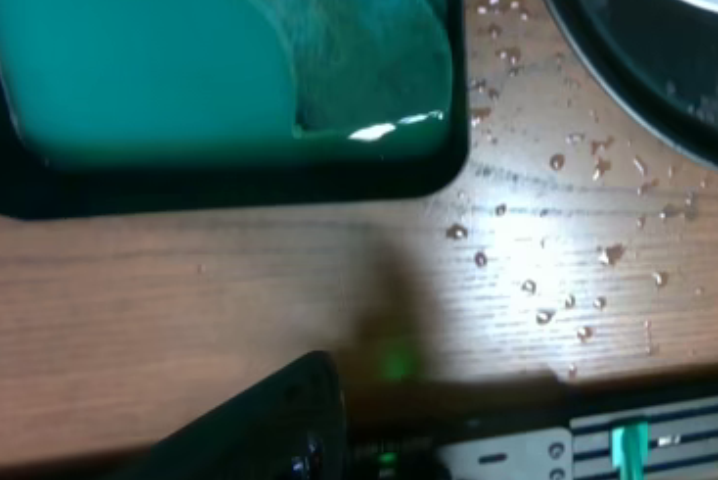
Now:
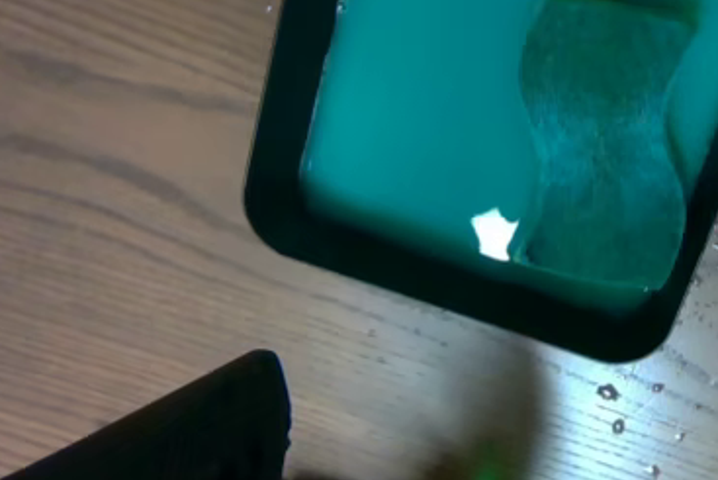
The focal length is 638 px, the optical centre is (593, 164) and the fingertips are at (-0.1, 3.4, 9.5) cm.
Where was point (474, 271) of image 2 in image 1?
[269, 165]
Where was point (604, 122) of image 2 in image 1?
out of view
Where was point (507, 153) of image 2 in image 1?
[239, 30]
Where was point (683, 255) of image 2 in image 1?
[456, 70]
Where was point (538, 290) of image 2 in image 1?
[343, 158]
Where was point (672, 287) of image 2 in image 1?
[457, 104]
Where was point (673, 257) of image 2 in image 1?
[449, 76]
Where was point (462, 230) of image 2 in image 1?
[233, 128]
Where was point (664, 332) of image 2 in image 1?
[465, 150]
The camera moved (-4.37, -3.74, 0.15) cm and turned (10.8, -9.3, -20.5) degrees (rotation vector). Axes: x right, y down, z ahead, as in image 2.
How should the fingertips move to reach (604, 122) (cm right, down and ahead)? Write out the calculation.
Match in image 1: out of view, so can't triangulate
Estimated depth ≈ 25.6 cm
Right of the camera = (x - centre x) * depth / focal length = (604 - 593) * 25.6 / 638 = 0.4 cm
Down from the camera = (y - centre y) * depth / focal length = (122 - 164) * 25.6 / 638 = -1.7 cm
From the fingertips = (right, down, depth) - fingertips = (0.4, -1.7, 25.6) - (-0.1, 3.4, 9.5) = (0.5, -5.1, 16.1) cm
If I closed now, would that point be between the fingertips? no
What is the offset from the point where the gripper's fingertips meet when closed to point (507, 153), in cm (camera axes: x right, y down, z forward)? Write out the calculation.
Match in image 1: (239, 30)
Lens distortion: small
With the camera's turn undone = (239, 30) rotated by (-10.8, 9.3, 20.5) degrees = (413, 68)
Disparity in x = 413 - 507 = -94 px
Pixels from centre = 413 - 593 = -180 px
Depth = (focal length * move right - pixels from centre * move ahead) / disparity = (638 * (-4.37) - (-180) * 0.15) / (-94) = (-2788.06 - (-27)) / (-94) = -2761.06 / (-94) = 29.4 cm
Right of the camera = (x - centre x) * depth / focal length = (507 - 593) * 29.4 / 638 = -4.0 cm
Down from the camera = (y - centre y) * depth / focal length = (153 - 164) * 29.4 / 638 = -0.5 cm
From the fingertips = (right, down, depth) - fingertips = (-4.0, -0.5, 29.4) - (-0.1, 3.4, 9.5) = (-3.9, -3.9, 19.9) cm
If I closed now, would that point be between the fingertips? no
